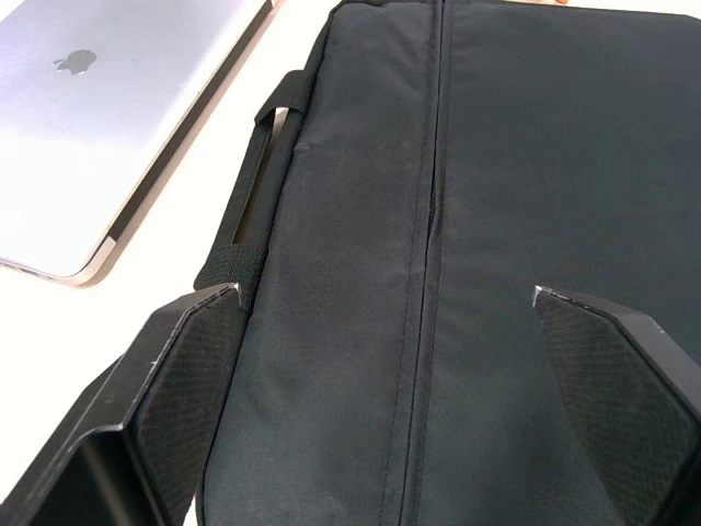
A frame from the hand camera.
In camera coordinates, the point at <402, 204> has a depth of 23.6 cm.
When the point at <474, 318> and the point at <249, 173> are compared by camera distance, the farther is the point at <249, 173>.
The depth of the point at <332, 133> is 27.2 cm.
Between the point at <175, 462> and the point at <694, 293>, the one that lies farther from the camera is the point at <694, 293>.
From where the picture was taken, the point at <59, 350> is about 20.7 cm away.
